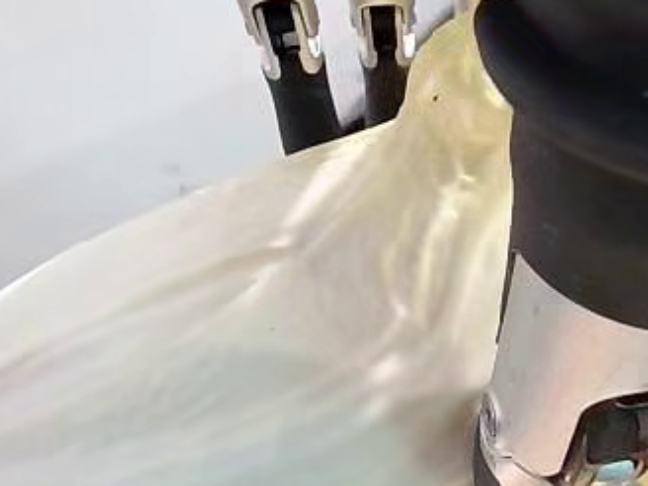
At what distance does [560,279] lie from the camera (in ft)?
0.203

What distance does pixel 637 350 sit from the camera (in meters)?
0.062

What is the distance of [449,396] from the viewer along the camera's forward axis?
0.108 meters

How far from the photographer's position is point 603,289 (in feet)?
0.197

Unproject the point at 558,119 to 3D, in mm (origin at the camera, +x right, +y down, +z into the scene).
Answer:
(21, -11, 51)

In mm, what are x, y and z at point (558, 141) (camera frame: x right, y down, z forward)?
(22, -10, 53)

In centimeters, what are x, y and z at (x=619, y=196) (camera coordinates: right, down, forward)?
(2.8, -0.4, 5.3)

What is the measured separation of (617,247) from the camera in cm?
5.6

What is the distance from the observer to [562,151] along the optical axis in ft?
0.175

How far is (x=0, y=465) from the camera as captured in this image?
0.135m

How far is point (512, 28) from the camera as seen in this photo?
53 mm

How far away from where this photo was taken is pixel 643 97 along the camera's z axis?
46mm
